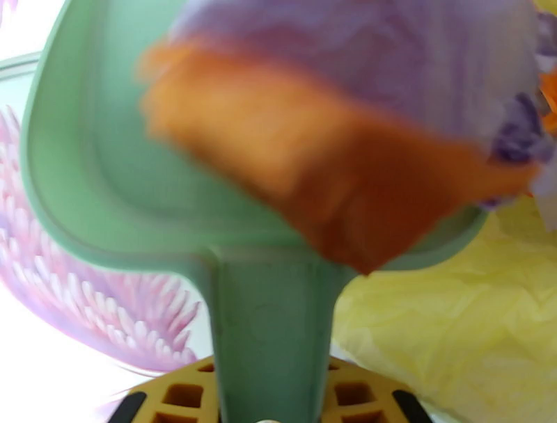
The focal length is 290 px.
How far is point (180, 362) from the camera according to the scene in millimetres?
412

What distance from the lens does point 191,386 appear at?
2.76 inches

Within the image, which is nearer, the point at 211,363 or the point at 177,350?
the point at 211,363

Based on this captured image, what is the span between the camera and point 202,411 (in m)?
0.058

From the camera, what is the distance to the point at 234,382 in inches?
2.37

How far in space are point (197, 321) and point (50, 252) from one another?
0.851 feet

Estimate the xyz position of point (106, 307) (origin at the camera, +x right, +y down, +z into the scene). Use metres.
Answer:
(-0.251, 0.135, 0.377)

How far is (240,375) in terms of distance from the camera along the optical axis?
0.198ft

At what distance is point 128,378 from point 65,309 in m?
0.153

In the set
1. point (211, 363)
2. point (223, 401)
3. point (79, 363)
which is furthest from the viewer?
point (79, 363)

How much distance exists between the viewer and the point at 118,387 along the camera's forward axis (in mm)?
375

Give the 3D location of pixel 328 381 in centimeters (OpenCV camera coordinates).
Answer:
(1.6, 4.4, 6.9)

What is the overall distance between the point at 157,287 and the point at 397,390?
399mm

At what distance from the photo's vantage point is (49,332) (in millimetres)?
341

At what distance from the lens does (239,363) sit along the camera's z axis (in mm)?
60

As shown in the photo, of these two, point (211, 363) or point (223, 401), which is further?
point (211, 363)

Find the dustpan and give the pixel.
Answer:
(118, 174)
